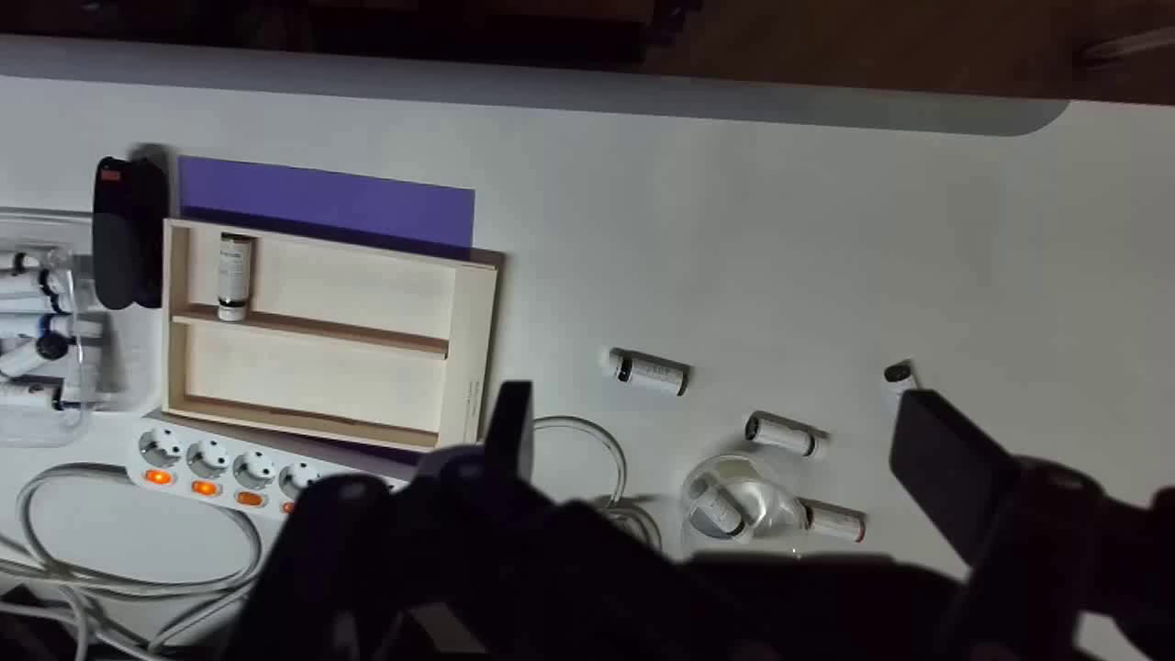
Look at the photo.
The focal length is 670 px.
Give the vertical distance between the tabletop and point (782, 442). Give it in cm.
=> 1.8 centimeters.
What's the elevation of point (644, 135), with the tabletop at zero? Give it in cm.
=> 0.0 centimeters.
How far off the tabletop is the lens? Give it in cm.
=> 61.5 centimeters.
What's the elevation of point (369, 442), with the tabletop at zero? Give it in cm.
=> 2.4 centimeters.
